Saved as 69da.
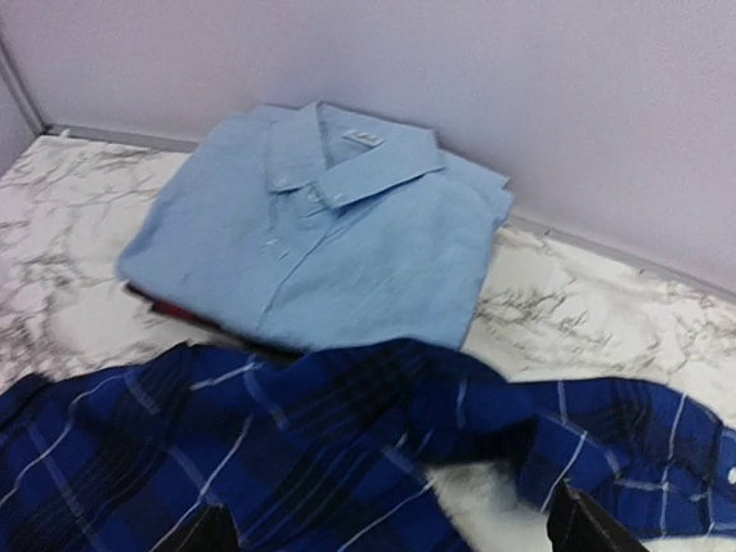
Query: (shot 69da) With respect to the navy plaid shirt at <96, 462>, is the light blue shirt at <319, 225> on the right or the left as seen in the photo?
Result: right
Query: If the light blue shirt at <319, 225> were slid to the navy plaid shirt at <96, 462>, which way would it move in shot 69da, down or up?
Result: down
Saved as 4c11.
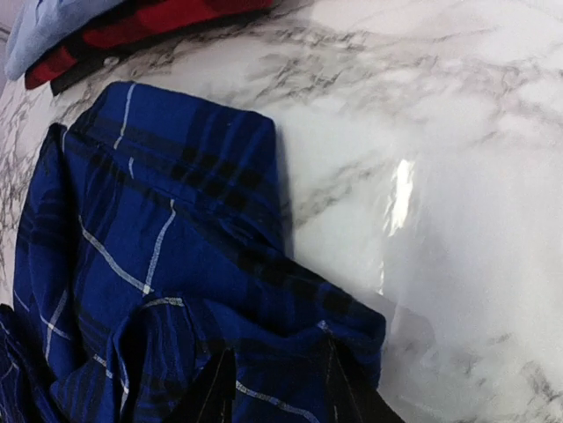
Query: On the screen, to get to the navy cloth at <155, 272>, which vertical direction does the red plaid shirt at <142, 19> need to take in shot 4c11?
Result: down
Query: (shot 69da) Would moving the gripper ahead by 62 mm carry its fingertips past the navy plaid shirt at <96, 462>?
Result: no
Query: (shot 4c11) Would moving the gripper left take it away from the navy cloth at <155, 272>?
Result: no
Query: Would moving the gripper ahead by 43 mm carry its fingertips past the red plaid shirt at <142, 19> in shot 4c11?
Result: no
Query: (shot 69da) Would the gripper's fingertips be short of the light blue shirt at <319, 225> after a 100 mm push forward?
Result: yes
